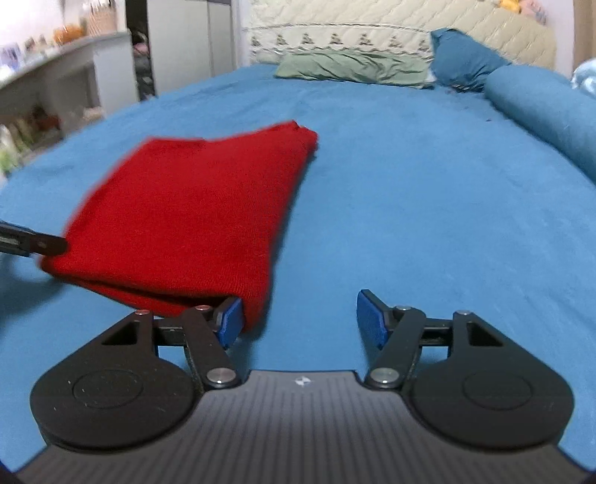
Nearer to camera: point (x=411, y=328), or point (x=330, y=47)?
point (x=411, y=328)
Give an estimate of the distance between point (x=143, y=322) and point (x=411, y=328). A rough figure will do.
around 9 cm
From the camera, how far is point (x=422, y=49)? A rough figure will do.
around 105 cm
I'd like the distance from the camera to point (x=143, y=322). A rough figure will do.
around 8 cm
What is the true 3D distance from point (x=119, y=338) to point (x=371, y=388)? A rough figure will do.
around 8 cm
